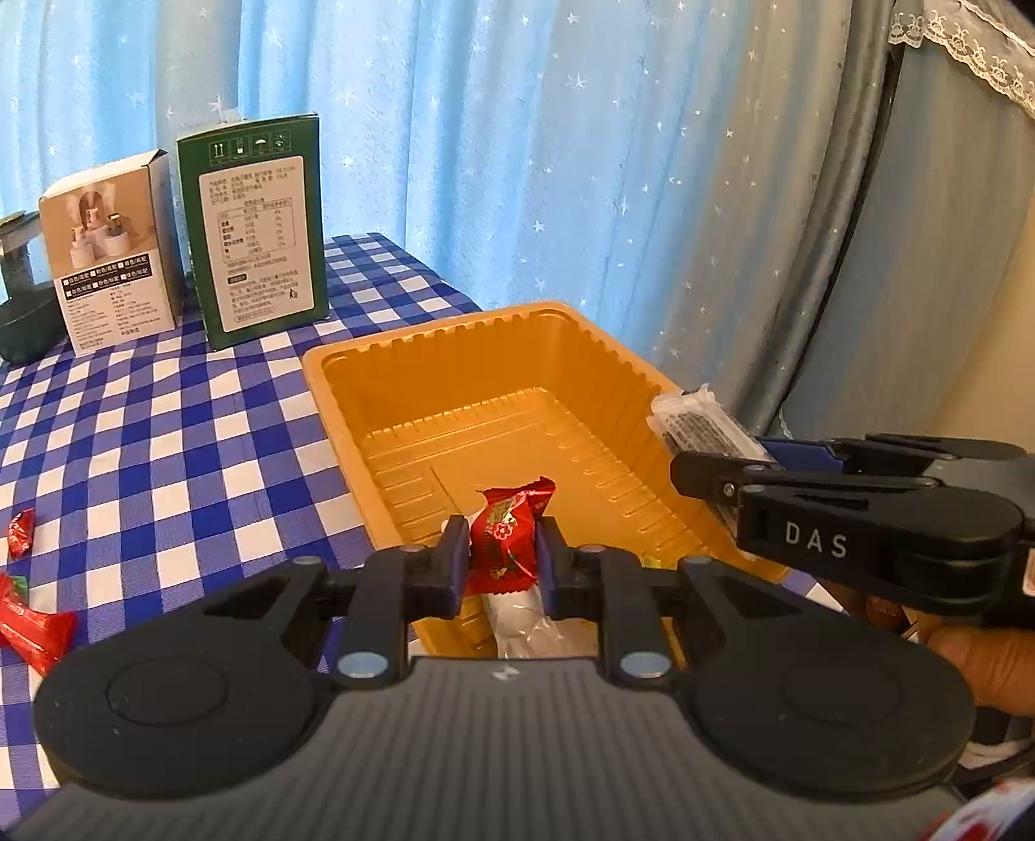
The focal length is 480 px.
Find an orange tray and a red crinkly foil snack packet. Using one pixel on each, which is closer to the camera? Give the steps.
Orange tray: pixel (436, 413), depth ≈ 35.4 cm
Red crinkly foil snack packet: pixel (504, 526), depth ≈ 14.5 cm
Comparison: 14.5 < 35.4
Answer: red crinkly foil snack packet
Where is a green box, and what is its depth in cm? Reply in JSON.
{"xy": [250, 179], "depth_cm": 32.8}
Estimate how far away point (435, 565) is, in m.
0.10
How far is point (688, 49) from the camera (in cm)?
63.7
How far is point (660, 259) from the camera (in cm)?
94.5
